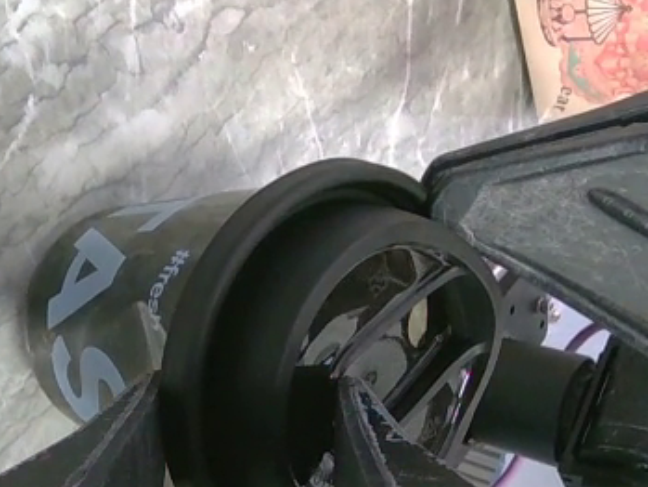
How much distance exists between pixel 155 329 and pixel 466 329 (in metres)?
0.072

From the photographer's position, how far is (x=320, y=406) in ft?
0.455

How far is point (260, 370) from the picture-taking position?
0.420 feet

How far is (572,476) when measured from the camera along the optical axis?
0.348 metres

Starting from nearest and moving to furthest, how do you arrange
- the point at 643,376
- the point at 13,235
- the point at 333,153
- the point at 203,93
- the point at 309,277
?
the point at 309,277
the point at 13,235
the point at 203,93
the point at 333,153
the point at 643,376

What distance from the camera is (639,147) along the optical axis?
15.6 cm

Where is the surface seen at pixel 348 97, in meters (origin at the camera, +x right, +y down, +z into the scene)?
(0.009, -0.060, 0.307)

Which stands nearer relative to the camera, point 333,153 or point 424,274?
point 424,274

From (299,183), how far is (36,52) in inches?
3.75

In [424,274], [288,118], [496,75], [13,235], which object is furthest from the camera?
[496,75]

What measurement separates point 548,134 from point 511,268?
3.2 cm

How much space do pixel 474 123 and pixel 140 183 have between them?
224mm

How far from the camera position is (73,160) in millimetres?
207

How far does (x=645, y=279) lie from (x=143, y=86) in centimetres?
15.0

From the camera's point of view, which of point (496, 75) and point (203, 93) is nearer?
point (203, 93)

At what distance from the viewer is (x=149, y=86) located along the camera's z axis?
0.741 ft

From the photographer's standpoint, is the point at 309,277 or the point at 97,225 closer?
the point at 309,277

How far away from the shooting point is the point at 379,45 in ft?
1.051

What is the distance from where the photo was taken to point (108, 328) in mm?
166

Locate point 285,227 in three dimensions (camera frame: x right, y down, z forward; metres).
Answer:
(-0.008, -0.003, 0.144)

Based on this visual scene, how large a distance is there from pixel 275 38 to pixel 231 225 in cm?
14.7

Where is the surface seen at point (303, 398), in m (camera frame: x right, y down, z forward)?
(-0.004, 0.029, 0.135)

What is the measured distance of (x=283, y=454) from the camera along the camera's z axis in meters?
0.128
